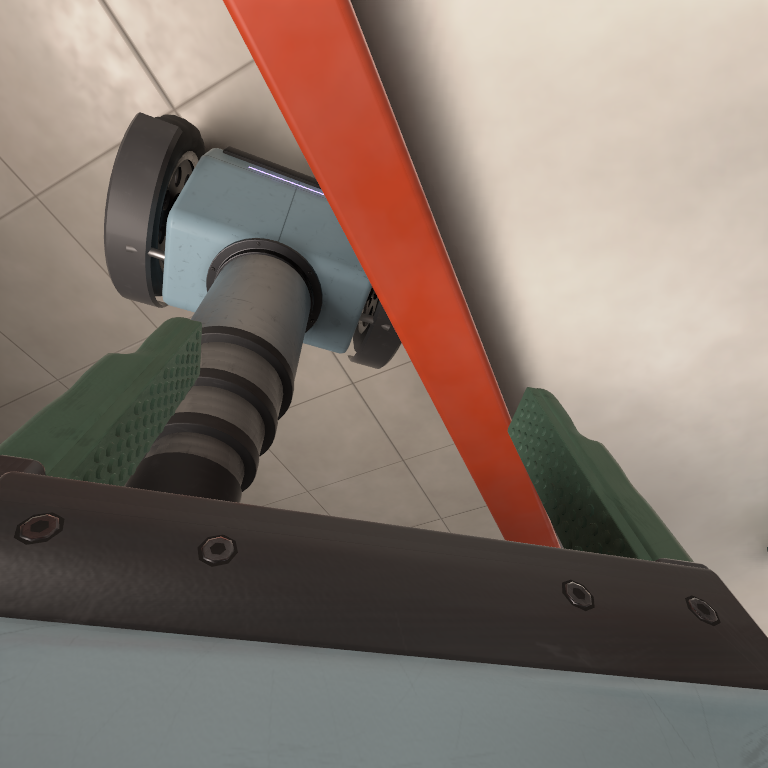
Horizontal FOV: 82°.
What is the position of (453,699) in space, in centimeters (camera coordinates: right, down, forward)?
(0.7, 3.3, 4.6)

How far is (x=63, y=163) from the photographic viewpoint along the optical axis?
0.97 metres

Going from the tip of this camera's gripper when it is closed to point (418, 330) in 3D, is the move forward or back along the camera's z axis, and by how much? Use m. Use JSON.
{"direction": "forward", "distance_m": 0.157}

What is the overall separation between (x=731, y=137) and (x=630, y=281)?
10.4 centimetres

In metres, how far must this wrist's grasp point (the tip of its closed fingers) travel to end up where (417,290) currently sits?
0.15

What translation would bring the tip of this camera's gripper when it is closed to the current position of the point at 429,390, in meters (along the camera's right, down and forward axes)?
(0.041, 0.006, 0.193)

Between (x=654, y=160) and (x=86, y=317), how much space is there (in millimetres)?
1350

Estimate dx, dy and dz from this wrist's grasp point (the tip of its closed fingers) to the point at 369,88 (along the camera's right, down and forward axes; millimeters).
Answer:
(-2, -147, 68)

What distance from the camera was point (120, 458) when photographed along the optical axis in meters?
0.10

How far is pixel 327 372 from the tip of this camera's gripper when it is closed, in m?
1.20

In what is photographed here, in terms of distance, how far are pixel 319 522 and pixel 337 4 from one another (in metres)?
0.24

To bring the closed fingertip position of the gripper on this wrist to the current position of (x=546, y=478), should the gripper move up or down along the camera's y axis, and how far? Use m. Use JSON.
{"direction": "down", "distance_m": 0.030}

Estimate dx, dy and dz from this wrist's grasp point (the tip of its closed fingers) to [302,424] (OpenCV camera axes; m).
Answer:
(-0.267, 0.137, 1.322)

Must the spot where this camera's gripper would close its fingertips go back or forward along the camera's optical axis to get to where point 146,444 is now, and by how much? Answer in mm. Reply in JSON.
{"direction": "back", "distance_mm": 43}

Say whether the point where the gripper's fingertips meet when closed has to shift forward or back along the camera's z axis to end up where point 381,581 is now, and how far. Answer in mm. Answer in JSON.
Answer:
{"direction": "back", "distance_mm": 95}

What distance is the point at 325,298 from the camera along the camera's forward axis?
77.6 centimetres

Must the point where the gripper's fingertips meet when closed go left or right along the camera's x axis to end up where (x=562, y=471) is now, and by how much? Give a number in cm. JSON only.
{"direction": "right", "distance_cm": 5.7}

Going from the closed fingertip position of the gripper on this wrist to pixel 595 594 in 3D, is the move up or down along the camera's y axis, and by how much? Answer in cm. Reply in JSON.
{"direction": "down", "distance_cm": 3.2}

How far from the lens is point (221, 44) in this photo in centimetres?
84.4

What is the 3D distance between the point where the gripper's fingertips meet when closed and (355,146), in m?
0.15
